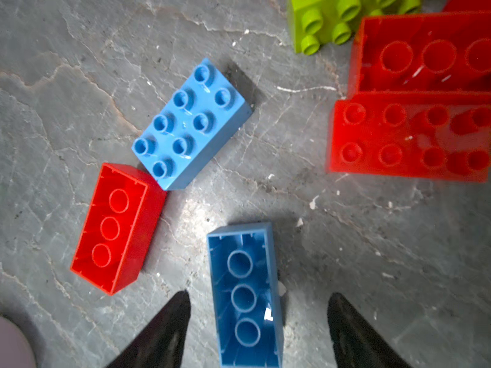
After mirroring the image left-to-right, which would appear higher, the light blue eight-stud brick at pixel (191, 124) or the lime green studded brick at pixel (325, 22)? the lime green studded brick
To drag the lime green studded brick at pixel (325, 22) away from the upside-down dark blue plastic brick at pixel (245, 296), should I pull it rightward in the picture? yes
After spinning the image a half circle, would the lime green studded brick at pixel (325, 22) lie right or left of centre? left
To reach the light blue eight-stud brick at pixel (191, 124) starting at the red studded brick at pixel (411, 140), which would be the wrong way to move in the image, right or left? right
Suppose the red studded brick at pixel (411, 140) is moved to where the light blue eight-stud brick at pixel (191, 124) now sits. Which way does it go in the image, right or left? left
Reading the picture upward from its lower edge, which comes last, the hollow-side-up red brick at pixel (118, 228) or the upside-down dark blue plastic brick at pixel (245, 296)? the hollow-side-up red brick
